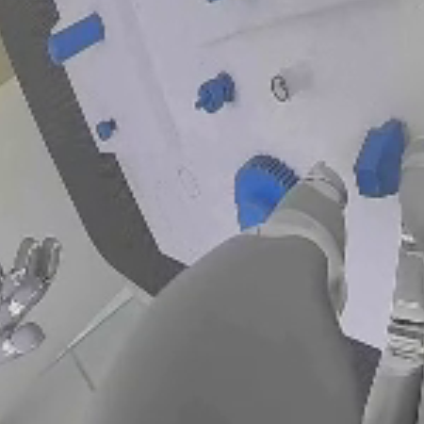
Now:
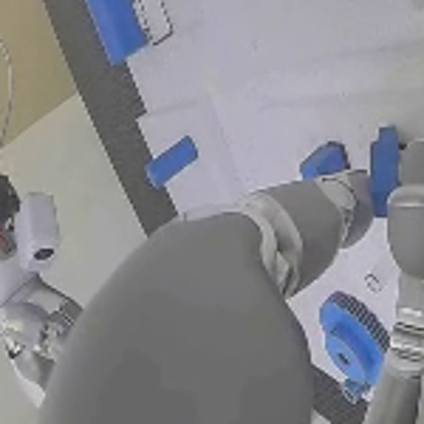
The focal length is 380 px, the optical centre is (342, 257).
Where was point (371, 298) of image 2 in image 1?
[286, 142]
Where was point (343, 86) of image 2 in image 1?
out of view
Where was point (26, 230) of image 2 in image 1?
out of view
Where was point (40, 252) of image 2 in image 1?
out of view
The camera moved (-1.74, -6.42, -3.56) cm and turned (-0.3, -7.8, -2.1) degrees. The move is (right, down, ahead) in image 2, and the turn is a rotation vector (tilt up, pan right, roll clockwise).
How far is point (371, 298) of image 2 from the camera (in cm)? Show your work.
Match in image 1: (286, 142)
Lens distortion: too large to triangulate
Depth ≈ 21.5 cm
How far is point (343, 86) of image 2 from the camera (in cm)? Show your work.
Match in image 1: out of view, so can't triangulate
Depth ≈ 14.3 cm
